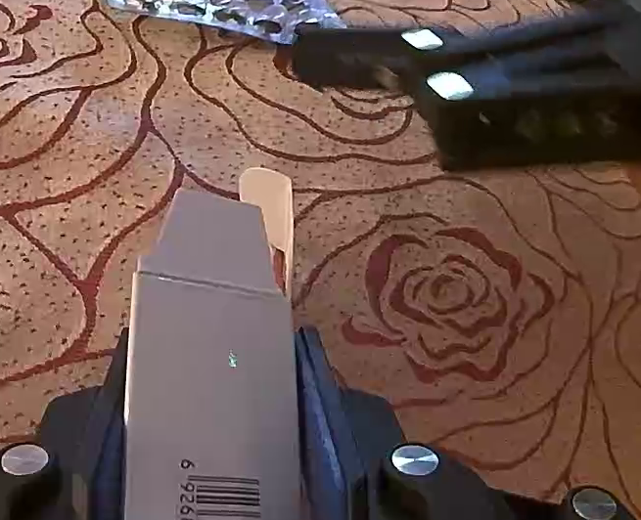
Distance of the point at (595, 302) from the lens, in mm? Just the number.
210
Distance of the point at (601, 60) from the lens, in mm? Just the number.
114
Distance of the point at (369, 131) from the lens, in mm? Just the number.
202
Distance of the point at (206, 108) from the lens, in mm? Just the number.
176
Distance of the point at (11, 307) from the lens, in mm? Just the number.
119
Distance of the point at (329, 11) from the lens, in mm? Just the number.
231
